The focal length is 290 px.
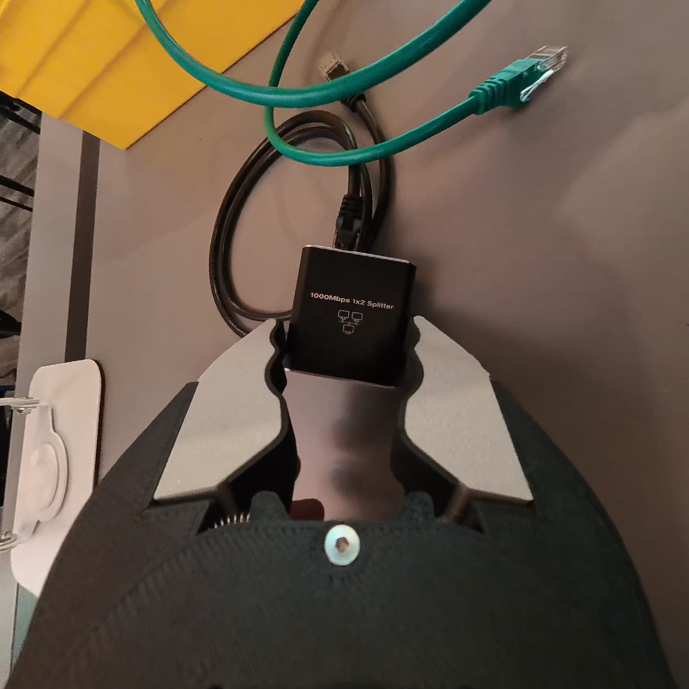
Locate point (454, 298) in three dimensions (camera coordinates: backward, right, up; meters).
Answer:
(-0.137, 0.052, 0.022)

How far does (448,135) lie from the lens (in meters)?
0.15

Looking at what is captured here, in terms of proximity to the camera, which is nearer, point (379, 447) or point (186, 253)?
point (379, 447)

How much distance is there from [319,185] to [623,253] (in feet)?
0.51

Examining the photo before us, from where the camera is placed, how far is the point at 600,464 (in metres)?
0.11

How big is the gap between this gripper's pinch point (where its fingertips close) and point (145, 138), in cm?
31.5

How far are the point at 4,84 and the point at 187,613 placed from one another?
388mm

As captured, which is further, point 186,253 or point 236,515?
point 186,253

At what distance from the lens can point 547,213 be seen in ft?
0.40

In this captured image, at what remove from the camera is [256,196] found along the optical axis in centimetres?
20.6

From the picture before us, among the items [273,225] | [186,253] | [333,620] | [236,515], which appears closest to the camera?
[333,620]

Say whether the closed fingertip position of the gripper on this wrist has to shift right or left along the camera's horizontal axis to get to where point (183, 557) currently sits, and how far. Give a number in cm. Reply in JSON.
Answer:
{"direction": "left", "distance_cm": 2.7}

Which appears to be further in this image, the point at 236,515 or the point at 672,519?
the point at 672,519

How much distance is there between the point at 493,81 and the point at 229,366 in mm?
154

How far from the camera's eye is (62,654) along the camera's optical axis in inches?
1.61

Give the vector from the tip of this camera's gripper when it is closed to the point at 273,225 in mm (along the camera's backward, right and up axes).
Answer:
(-53, -48, 70)

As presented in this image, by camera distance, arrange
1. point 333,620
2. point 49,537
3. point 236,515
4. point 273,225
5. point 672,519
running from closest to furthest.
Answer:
point 333,620
point 236,515
point 672,519
point 273,225
point 49,537

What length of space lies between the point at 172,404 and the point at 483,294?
0.421 feet

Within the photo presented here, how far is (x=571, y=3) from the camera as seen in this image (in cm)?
12.7

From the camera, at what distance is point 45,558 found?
0.28m

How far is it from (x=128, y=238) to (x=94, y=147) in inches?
6.61

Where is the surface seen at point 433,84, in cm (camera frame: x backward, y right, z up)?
(-15.3, 4.7, 13.7)

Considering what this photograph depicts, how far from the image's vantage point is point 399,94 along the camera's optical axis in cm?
16.2

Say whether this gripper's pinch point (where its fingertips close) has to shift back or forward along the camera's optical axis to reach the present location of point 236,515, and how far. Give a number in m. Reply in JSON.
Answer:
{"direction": "back", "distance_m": 0.077}

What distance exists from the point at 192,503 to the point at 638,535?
14.3 centimetres

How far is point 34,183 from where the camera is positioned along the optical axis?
2.63 m

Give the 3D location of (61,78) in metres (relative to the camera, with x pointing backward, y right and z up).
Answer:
(-0.227, -0.222, 0.209)
